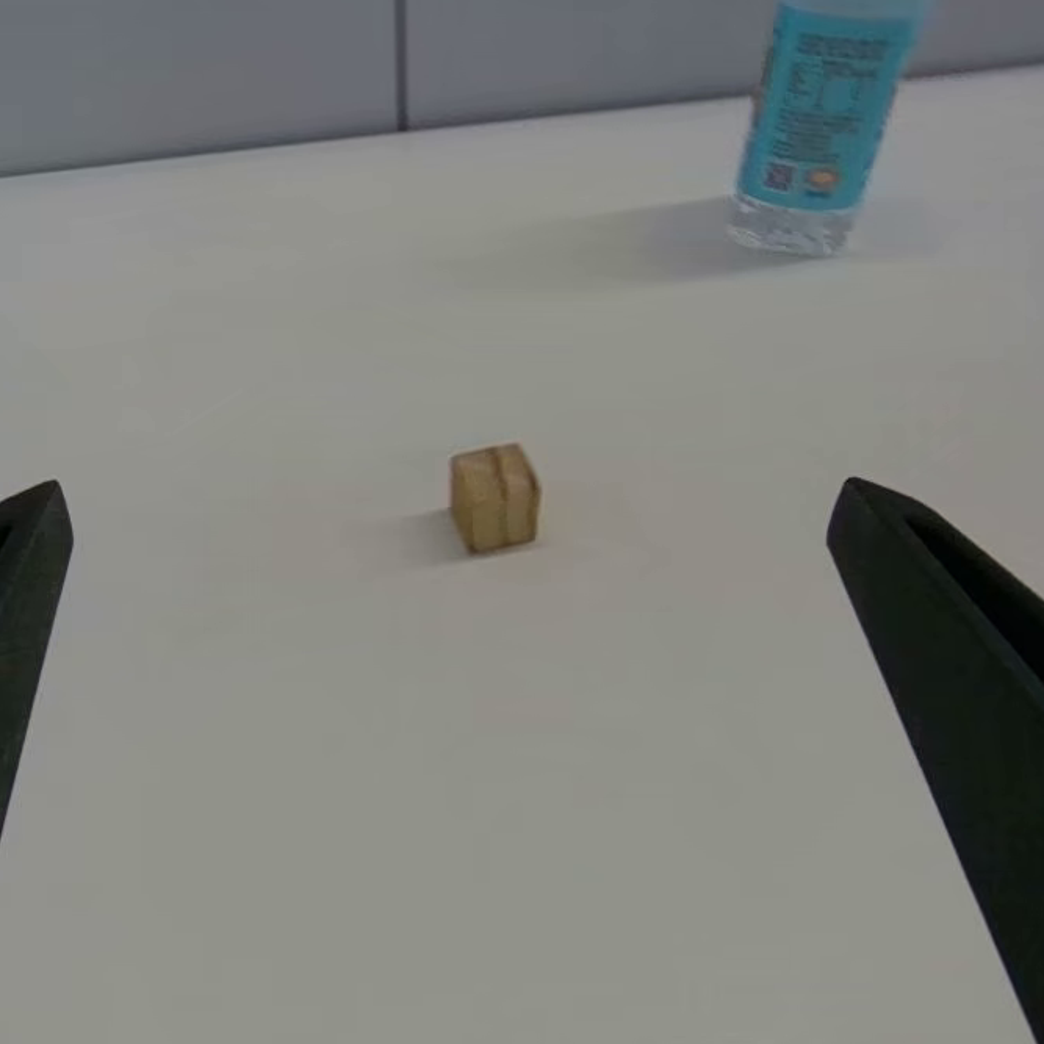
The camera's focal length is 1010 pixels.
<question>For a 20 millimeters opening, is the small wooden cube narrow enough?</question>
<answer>No.</answer>
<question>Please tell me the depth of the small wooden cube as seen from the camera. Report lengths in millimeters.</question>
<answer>342 millimeters.</answer>
